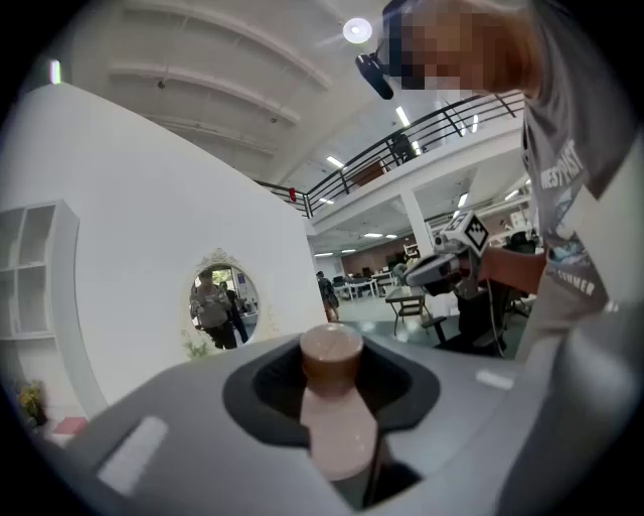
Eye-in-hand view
Operator: camera to the round brownish cap at (331, 348) distance pls
Options: 0.04 m | 0.09 m | 0.02 m
Robot: 0.09 m
Operator: How far off is the spot at (275, 278) from whoever took this picture?
Options: 2.03 m | 0.47 m | 1.25 m | 0.77 m
Robot: 1.25 m
Operator: Straight-line distance, the round brownish cap at (331, 348) to the spot at (196, 326)?
Options: 1.10 m | 0.63 m
Robot: 1.10 m
Operator: Out of the spot at (260, 259) and the spot at (443, 250), which is closer in?
Options: the spot at (443, 250) | the spot at (260, 259)
Robot: the spot at (443, 250)
Operator: Which of the spot at (232, 145) and the spot at (196, 326) is at the greater distance from the camera?
Options: the spot at (196, 326) | the spot at (232, 145)
Robot: the spot at (232, 145)
Operator: Tell me the distance from the camera to the spot at (404, 154).
Options: 2.82 m | 1.46 m
Robot: 2.82 m
Operator: What is the Euclidean distance between the spot at (232, 145) and the spot at (274, 252)?
Options: 5.30 m | 9.42 m
Robot: 5.30 m
Operator: how far is the spot at (443, 250) from the spot at (404, 154) in real life
Options: 3.78 m | 7.59 m
Robot: 3.78 m
